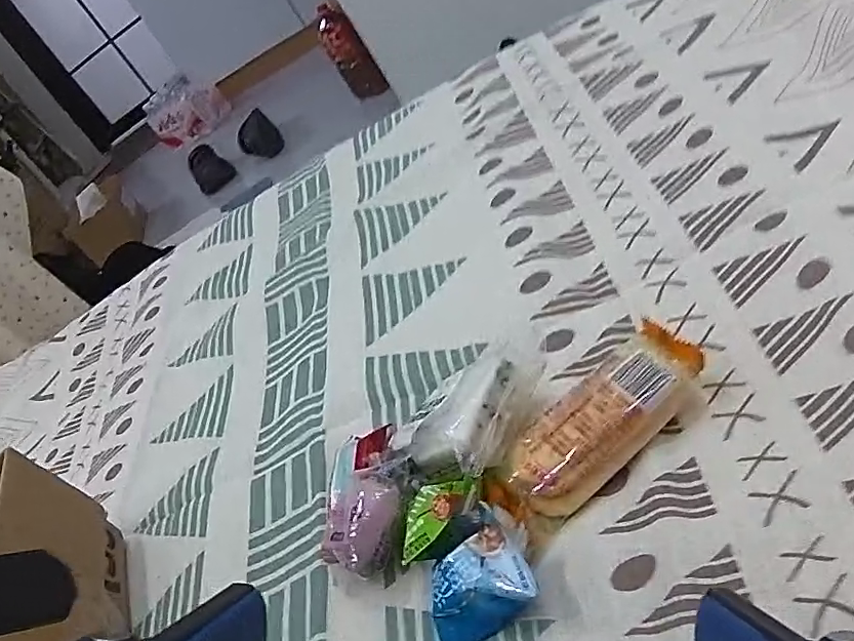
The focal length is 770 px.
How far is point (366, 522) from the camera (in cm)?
31.0
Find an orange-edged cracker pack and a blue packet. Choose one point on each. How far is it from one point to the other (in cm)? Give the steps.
Orange-edged cracker pack: pixel (593, 423), depth ≈ 30.0 cm
Blue packet: pixel (480, 582), depth ≈ 27.3 cm
Offset across the image ≈ 7.2 cm
Depth offset = 30.0 − 27.3 = 2.7 cm
Straight-line distance = √(offset across the image² + depth offset²) = √(7.2² + 2.7²) = 7.7 cm
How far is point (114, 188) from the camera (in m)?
2.10
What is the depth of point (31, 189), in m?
2.03
